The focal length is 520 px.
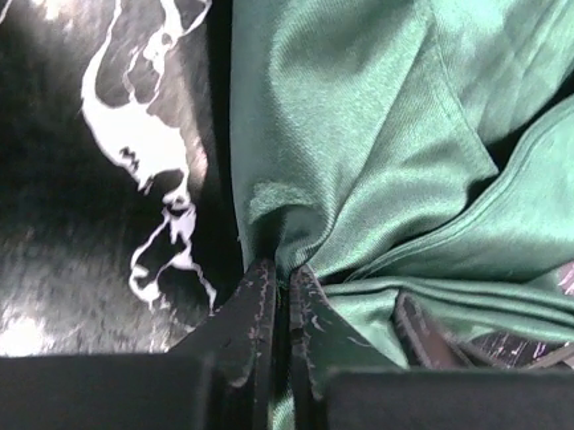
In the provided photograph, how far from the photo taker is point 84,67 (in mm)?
101

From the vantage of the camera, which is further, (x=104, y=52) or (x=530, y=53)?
(x=530, y=53)

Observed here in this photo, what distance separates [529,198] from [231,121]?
0.490 ft

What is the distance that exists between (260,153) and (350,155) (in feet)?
0.100

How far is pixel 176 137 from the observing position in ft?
0.396

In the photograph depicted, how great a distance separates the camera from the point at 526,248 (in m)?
0.232

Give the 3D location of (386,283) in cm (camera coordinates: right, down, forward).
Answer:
(3.6, 2.5, 18.8)

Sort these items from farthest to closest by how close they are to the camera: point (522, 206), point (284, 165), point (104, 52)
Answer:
point (522, 206), point (284, 165), point (104, 52)

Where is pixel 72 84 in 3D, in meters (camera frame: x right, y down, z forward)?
(-0.042, -0.026, 0.101)

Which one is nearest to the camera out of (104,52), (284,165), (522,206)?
(104,52)

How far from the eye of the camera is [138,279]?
0.443 ft

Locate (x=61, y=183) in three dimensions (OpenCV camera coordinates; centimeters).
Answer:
(-4.8, -0.7, 11.0)

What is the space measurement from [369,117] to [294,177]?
3.1 cm

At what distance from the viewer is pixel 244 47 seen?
0.117 metres

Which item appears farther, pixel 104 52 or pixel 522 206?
pixel 522 206

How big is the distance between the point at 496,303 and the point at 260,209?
14.1 cm

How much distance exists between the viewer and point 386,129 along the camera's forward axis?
0.526 ft

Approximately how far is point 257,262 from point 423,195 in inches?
2.96

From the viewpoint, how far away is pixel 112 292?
13.2cm

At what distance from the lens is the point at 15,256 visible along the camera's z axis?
0.112 metres

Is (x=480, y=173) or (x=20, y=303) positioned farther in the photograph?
(x=480, y=173)

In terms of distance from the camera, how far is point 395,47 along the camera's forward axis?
5.64 inches

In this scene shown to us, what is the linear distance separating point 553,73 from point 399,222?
94 millimetres
